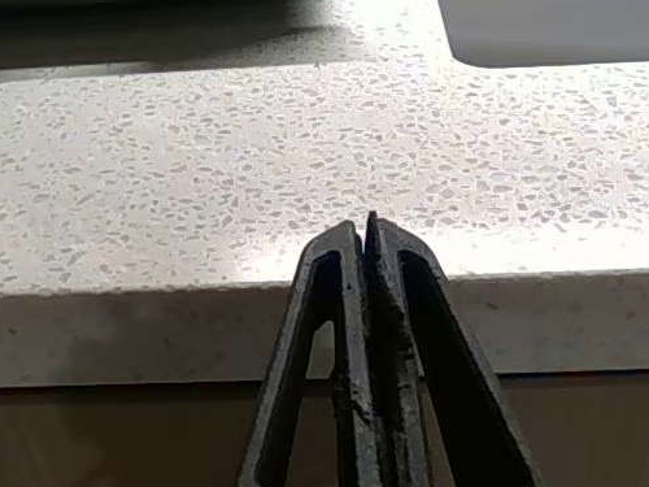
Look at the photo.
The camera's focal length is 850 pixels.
Which is the more distant of the spot at pixel [489, 49] and the spot at pixel [199, 255]?
a) the spot at pixel [199, 255] b) the spot at pixel [489, 49]
-> b
What's the depth of the spot at pixel [140, 103] in this frame?
a) 331 mm b) 224 mm
-> a
How far does the camera sit from the spot at pixel [146, 292]?
a) 427 mm b) 243 mm
-> b
Checking: how far is the spot at pixel [42, 330] from my camera right now?
a) 556 mm b) 254 mm c) 2677 mm d) 1220 mm
-> b
I'd like to know the distance between the spot at pixel [266, 178] and the spot at pixel [199, 255].
a) 44 mm b) 82 mm
-> a
Tell me the distance between the camera and the spot at pixel [266, 178].
a) 487 mm b) 284 mm
-> b
The spot at pixel [194, 427] closer than 100 mm to the lens?
a) Yes b) No
-> b
